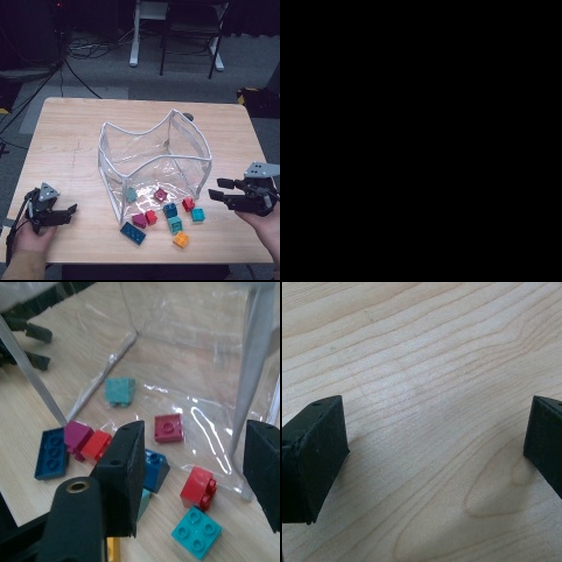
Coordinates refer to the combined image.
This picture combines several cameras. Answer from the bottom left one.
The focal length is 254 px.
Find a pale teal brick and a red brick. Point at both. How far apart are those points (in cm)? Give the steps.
Pale teal brick: pixel (120, 390), depth ~ 32.0 cm
Red brick: pixel (198, 487), depth ~ 22.4 cm
Difference in the image plane ~ 13.2 cm
Depth difference = 32.0 - 22.4 = 9.6 cm
Distance = sqrt(difference in the image plane**2 + depth difference**2) = sqrt(13.2**2 + 9.6**2) = 16.3 cm
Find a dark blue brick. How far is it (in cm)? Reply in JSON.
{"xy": [51, 453], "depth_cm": 30.0}
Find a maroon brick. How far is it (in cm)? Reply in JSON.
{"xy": [169, 427], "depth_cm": 29.2}
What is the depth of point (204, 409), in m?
0.311
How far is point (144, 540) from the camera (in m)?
0.234
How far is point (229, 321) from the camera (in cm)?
40.8
